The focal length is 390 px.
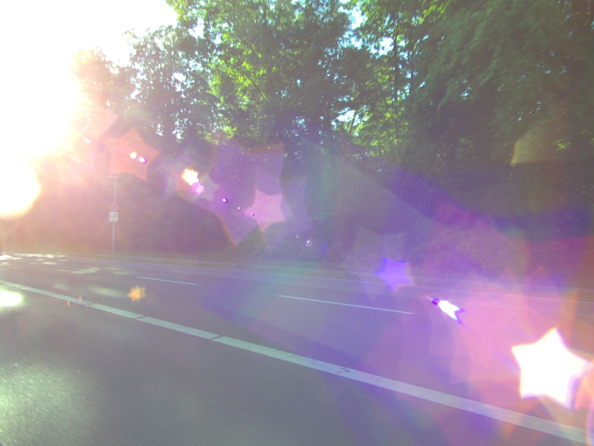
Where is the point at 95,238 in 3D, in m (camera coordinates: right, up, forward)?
(-17.06, -1.30, 32.51)

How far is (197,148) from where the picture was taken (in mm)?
26916

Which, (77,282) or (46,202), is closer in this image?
(77,282)

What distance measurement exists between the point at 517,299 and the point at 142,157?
29122mm

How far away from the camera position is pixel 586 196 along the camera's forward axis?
14.3 metres

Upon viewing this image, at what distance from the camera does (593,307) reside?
7.14 m

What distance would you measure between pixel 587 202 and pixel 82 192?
37.5 meters

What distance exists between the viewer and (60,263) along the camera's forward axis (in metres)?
18.3

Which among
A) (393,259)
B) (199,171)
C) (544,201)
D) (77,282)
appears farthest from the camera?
(199,171)

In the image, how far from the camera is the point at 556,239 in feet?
41.6

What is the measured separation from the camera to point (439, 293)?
335 inches

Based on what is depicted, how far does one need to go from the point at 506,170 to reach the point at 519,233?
8.78 feet

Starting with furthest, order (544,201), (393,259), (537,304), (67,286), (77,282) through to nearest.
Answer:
(393,259)
(544,201)
(77,282)
(67,286)
(537,304)

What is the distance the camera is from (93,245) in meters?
32.9

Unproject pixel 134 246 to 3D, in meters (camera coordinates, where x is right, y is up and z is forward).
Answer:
(-12.25, -1.69, 28.95)

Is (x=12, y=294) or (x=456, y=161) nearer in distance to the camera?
(x=12, y=294)

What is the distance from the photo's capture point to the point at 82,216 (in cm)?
3380

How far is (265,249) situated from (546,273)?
11749 mm

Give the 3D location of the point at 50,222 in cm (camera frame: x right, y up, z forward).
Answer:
(-2601, 9, 4018)

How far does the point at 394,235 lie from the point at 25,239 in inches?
1652

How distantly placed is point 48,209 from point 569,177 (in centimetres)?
4761

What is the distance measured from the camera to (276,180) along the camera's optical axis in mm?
29657

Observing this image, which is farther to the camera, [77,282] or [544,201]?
[544,201]
